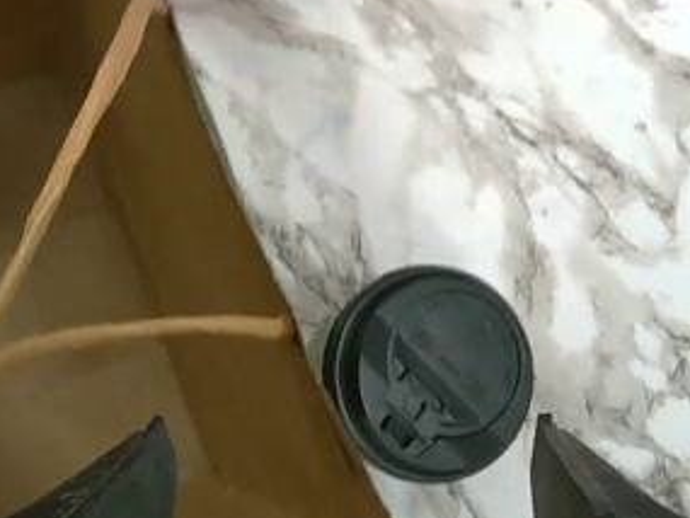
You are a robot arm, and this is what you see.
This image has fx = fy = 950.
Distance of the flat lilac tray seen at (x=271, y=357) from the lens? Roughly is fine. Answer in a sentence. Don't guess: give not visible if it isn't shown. not visible
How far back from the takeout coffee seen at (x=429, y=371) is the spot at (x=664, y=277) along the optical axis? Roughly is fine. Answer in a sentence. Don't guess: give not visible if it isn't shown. The additional distance from the camera to the spot at (x=664, y=277), beyond the takeout coffee seen at (x=429, y=371), is 0.17 metres.
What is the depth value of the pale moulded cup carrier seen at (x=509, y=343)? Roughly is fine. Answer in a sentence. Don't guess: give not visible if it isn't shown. not visible
